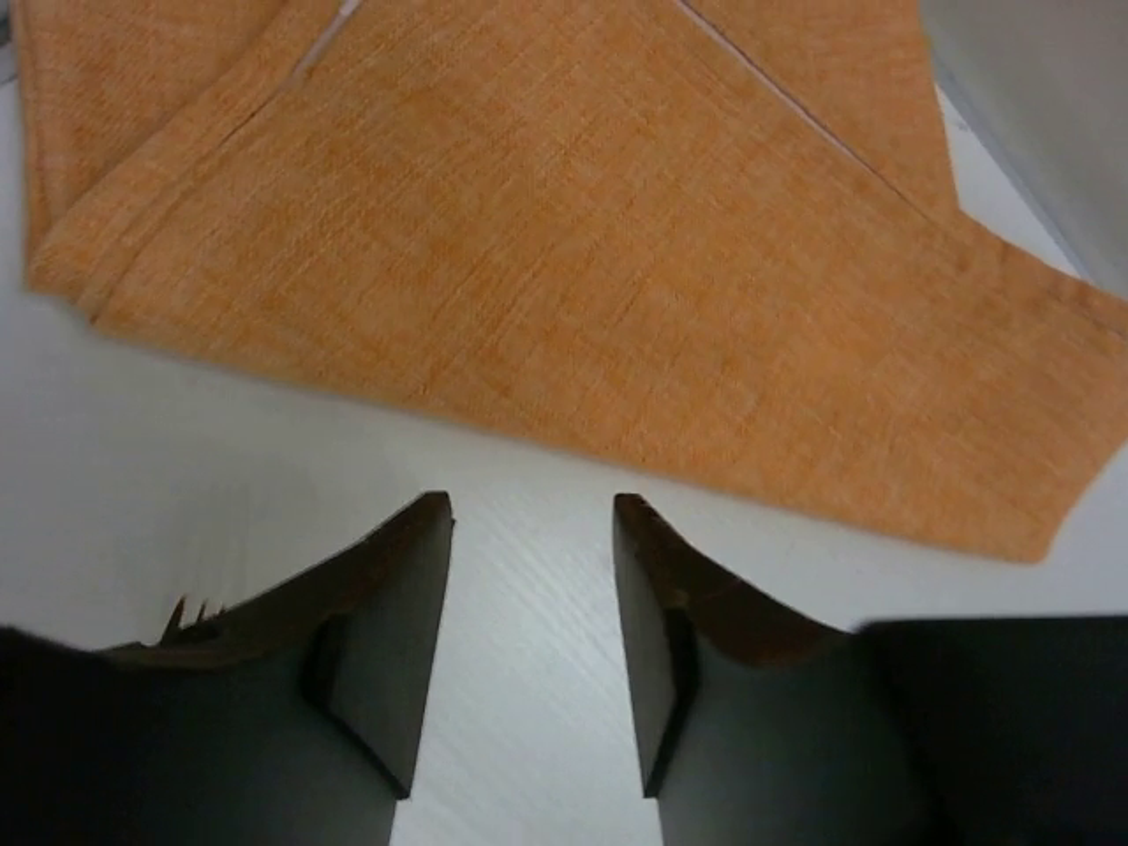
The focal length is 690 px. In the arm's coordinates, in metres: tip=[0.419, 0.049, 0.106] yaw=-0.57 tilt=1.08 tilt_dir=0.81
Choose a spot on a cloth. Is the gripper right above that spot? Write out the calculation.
Cloth: pixel (541, 221)
Where the gripper would land: (457, 521)
Gap right in the picture: about 0.026 m
Gap up in the picture: about 0.108 m
Picture right, in the arm's axes = (cos(yaw), sin(yaw)) = (cos(-0.57), sin(-0.57)) = (0.842, -0.540)
Picture up, in the arm's axes = (-sin(yaw), cos(yaw)) = (0.540, 0.842)
Move = gap right * picture right + gap up * picture up = 0.026 * (0.842, -0.540) + 0.108 * (0.540, 0.842) = (0.080, 0.077) m
Target = tip + move = (0.419, 0.049) + (0.080, 0.077) = (0.499, 0.126) m
Distance to move = sqrt(0.080^2 + 0.077^2) = 0.111 m
Lined up (within 0.02 m)? 0.111 >= 0.02, so no
